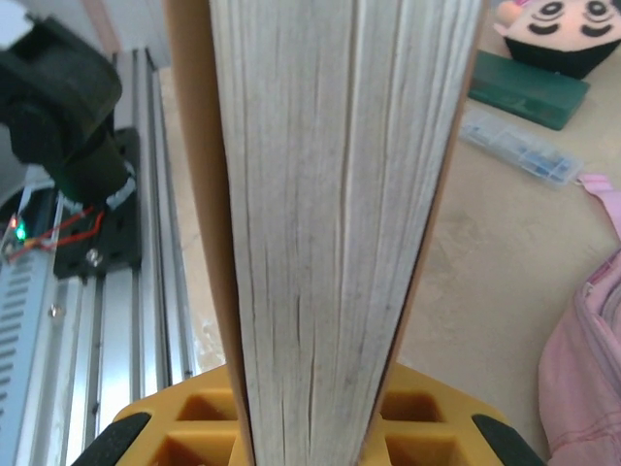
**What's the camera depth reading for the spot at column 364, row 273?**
4.8cm.

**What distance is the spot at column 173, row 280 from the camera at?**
31.9cm.

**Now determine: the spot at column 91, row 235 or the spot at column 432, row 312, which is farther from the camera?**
The spot at column 91, row 235.

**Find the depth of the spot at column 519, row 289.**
30.0cm.

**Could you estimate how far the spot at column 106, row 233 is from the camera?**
33.8cm.

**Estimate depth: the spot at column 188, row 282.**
31.6cm.

